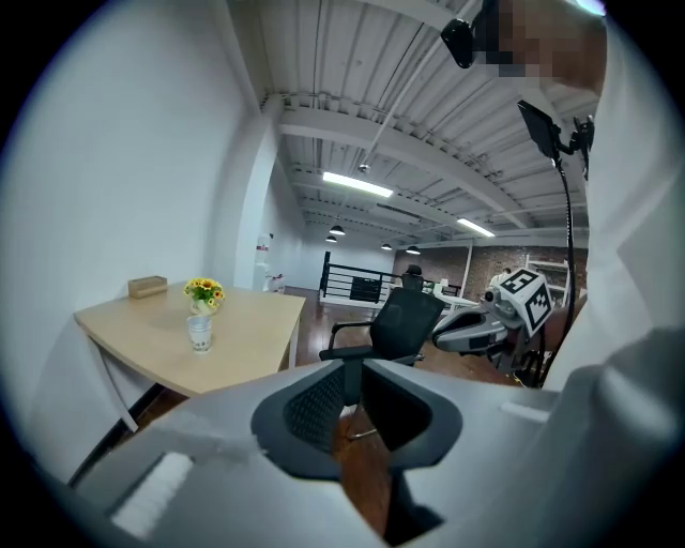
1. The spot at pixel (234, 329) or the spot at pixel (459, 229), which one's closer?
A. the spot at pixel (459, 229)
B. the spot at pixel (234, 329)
B. the spot at pixel (234, 329)
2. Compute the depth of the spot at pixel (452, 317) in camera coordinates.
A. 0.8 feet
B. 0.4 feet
A. 0.8 feet
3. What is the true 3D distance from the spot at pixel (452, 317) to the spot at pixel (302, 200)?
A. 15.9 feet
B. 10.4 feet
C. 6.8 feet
A. 15.9 feet
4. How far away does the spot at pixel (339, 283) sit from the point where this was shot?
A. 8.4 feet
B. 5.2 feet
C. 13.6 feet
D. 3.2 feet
C. 13.6 feet
